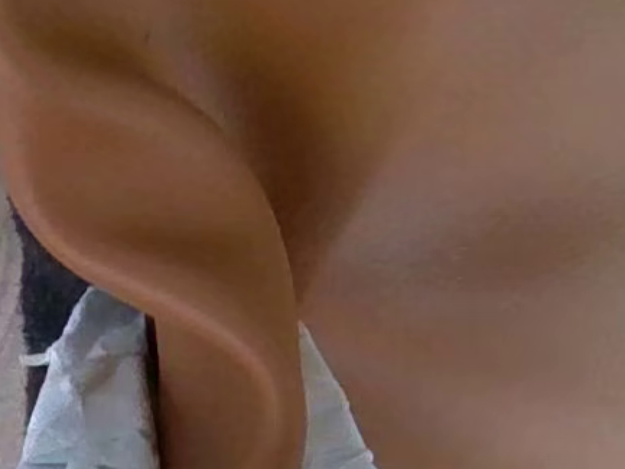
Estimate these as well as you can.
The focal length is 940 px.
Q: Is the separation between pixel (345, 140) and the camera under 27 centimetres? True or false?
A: true
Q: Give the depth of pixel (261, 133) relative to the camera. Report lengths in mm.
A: 144 millimetres
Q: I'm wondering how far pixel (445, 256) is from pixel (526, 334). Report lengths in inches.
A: 0.9 inches
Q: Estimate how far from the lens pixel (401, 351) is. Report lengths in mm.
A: 180 millimetres
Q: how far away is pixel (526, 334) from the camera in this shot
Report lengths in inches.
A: 7.2 inches
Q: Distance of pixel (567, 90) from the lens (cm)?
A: 16.6 centimetres
